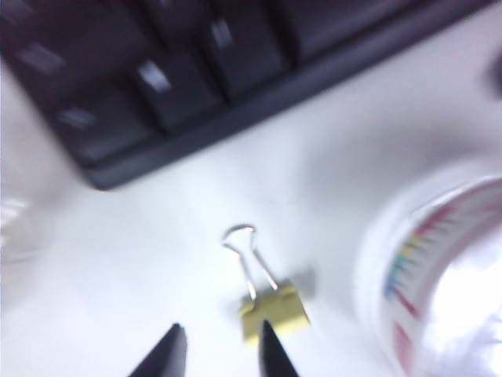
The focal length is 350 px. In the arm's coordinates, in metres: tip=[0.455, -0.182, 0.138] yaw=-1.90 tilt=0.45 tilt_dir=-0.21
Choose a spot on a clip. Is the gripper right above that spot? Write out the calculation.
Clip: at (271, 310)
Going straight down, the gripper lands at: (242, 273)
Gap right in the image: about 0.013 m
Gap up in the image: about -0.014 m
Image right, in the arm's axes = (cos(yaw), sin(yaw)) = (cos(-1.90), sin(-1.90)) = (-0.323, -0.946)
Image up, in the arm's axes = (-sin(yaw), cos(yaw)) = (0.946, -0.323)
Move = gap right * image right + gap up * image up = 0.013 * (-0.323, -0.946) + (-0.014) * (0.946, -0.323) = (-0.017, -0.008) m
New position = tip + move = (0.455, -0.182) + (-0.017, -0.008) = (0.438, -0.190) m
Distance to move = sqrt((-0.017)^2 + (-0.008)^2) = 0.019 m
Lined up (within 0.02 m)? 0.019 < 0.02, so yes
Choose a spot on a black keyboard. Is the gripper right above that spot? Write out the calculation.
Black keyboard: at (196, 71)
Going straight down, the gripper lands at: (242, 273)
Gap right in the image: about -0.013 m
Gap up in the image: about 0.073 m
Image right, in the arm's axes = (cos(yaw), sin(yaw)) = (cos(-1.90), sin(-1.90)) = (-0.323, -0.946)
Image up, in the arm's axes = (-sin(yaw), cos(yaw)) = (0.946, -0.323)
Move = gap right * image right + gap up * image up = -0.013 * (-0.323, -0.946) + 0.073 * (0.946, -0.323) = (0.073, -0.011) m
New position = tip + move = (0.455, -0.182) + (0.073, -0.011) = (0.528, -0.193) m
Distance to move = sqrt(0.073^2 + (-0.011)^2) = 0.074 m
Lined up (within 0.02 m)? 0.074 >= 0.02, so no
